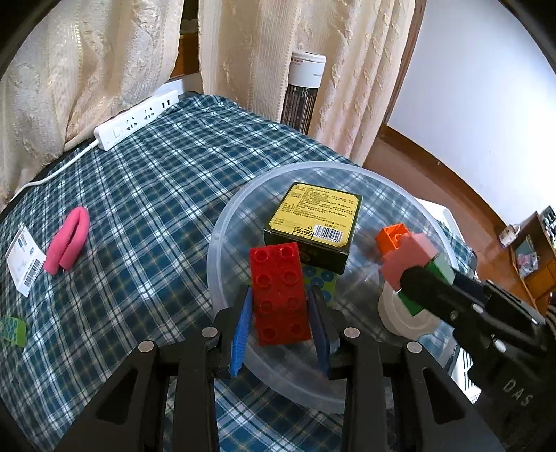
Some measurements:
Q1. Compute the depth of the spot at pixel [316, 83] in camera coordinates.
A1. 46.8 cm or so.

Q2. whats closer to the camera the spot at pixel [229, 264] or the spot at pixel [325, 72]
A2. It's the spot at pixel [229, 264].

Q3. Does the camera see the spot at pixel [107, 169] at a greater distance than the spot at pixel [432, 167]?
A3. No.

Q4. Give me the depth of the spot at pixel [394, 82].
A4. 89.9 cm from the camera.

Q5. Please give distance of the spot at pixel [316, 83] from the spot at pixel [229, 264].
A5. I get 54.7 cm.

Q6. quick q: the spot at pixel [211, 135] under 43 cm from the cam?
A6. Yes.

